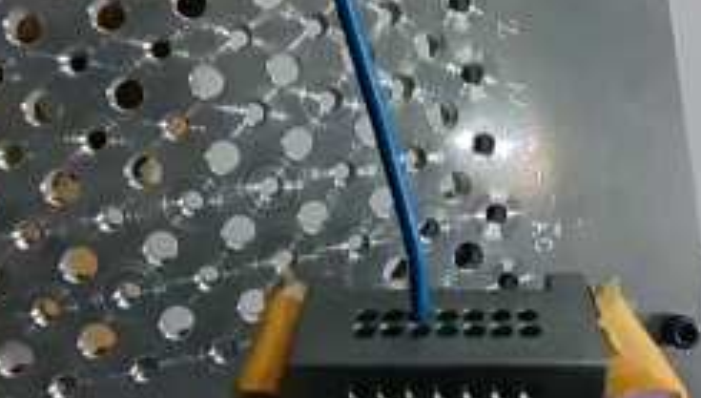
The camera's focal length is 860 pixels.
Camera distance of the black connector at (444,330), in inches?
4.7 inches
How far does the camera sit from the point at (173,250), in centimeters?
23.0 centimeters
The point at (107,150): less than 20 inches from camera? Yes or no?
Yes
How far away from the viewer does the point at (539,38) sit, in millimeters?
238 millimeters
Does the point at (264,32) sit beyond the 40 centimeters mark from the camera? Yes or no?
No
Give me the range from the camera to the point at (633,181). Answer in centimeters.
24.5 centimeters
